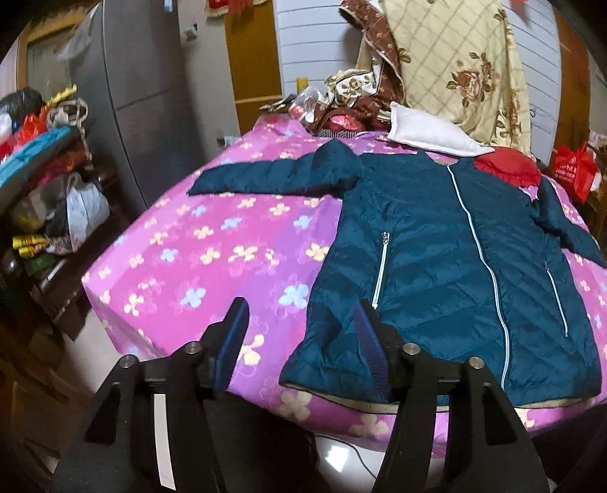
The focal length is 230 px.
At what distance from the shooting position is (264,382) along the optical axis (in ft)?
0.731

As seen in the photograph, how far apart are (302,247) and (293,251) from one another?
0.015 m

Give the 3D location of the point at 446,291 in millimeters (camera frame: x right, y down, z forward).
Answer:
(186, 54, 252)

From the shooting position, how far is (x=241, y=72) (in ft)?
3.689

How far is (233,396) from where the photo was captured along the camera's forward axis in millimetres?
212

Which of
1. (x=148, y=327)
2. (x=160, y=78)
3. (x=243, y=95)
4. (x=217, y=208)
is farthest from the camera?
(x=243, y=95)

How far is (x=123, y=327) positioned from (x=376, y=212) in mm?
501

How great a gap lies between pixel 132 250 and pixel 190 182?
288 mm

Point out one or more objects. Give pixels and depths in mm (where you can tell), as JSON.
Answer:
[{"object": "red garment", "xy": [508, 167]}, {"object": "pink flowered bed cover", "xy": [213, 242], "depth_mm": 405}, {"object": "dark teal padded jacket", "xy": [448, 258], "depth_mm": 294}, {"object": "white pillow", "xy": [428, 132], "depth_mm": 703}]

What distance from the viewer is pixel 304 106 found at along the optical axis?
96.7 centimetres

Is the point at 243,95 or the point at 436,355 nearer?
the point at 436,355

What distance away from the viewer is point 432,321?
0.225m

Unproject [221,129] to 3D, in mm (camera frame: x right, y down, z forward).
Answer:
(-570, -862, 1480)

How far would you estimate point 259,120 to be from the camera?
3.293 ft

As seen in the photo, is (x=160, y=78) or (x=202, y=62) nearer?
(x=160, y=78)

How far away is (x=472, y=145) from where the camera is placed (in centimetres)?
63.4

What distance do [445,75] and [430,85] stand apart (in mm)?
109

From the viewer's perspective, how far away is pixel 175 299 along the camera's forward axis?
12.33 inches
